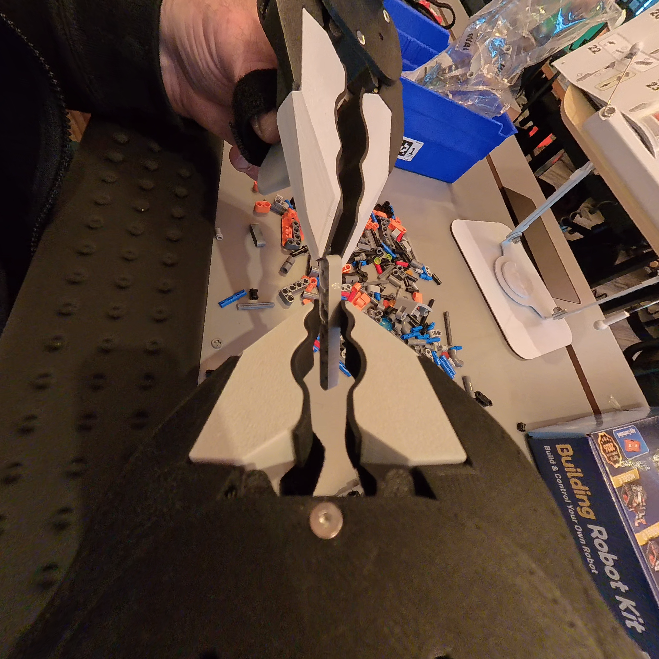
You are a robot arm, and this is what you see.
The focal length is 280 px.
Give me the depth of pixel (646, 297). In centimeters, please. 146.2 centimeters
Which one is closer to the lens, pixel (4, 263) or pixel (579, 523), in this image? Pixel (4, 263)
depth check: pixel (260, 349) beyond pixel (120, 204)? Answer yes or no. No
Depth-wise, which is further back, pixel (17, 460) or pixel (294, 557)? Pixel (17, 460)
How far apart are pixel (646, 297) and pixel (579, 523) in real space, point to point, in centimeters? 191.0 centimeters
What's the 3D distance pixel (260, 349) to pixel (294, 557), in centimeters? 6.3 centimeters
